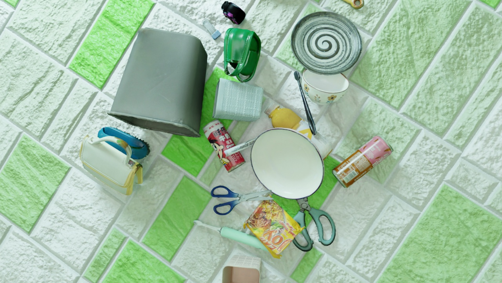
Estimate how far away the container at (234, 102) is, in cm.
89.5
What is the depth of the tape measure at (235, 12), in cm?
92.5
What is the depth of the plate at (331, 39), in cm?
89.9
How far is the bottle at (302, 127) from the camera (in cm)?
89.6
